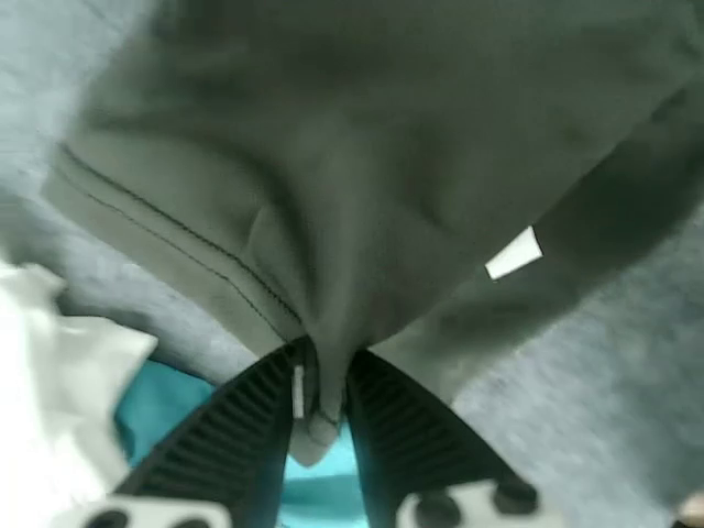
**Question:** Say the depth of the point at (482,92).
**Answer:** 15.1 cm

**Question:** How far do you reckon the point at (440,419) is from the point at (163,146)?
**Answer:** 11.8 cm

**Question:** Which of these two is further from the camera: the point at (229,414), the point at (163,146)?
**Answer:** The point at (163,146)

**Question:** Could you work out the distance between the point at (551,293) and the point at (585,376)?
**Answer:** 5.0 cm

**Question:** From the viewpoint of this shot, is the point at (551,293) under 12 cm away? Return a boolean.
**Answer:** False

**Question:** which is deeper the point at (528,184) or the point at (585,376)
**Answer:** The point at (585,376)

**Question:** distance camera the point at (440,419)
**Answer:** 9.8 cm

